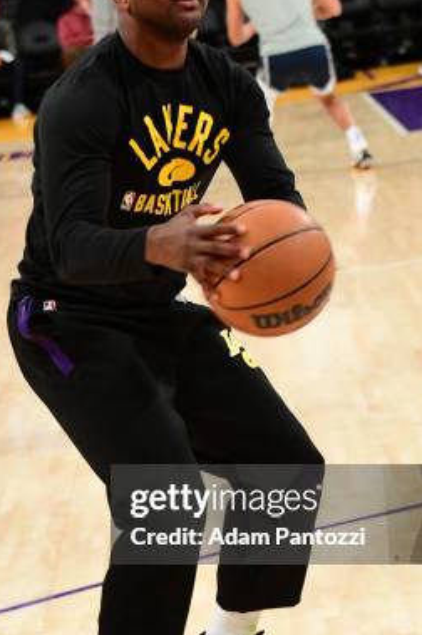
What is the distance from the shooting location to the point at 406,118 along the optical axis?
13.9 meters

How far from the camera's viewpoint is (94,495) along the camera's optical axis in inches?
219

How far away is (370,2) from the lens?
17992 mm

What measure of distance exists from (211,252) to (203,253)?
2cm

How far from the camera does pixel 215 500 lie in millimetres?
4727

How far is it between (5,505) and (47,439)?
2.38 ft

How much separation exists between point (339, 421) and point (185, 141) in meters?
2.81

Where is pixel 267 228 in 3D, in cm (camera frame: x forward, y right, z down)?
(333, 12, -18)

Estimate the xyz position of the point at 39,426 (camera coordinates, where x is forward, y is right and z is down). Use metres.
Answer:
(6.44, -0.69, 0.44)

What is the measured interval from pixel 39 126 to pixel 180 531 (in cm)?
91

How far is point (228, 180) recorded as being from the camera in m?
12.0

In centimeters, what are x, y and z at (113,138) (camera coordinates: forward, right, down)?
(334, -20, -37)

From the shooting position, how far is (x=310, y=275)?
11.0ft

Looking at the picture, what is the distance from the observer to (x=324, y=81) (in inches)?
442

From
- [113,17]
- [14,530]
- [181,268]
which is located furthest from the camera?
[113,17]

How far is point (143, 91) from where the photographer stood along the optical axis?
343 centimetres

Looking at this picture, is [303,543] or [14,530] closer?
[303,543]

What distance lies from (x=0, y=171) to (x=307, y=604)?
9450 mm

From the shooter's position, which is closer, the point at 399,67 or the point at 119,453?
the point at 119,453

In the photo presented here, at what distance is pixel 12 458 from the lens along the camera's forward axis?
6.06 meters

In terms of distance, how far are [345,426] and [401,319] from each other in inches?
63.2

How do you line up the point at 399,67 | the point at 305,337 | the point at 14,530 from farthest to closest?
the point at 399,67, the point at 305,337, the point at 14,530

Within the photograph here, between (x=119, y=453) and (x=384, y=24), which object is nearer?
(x=119, y=453)
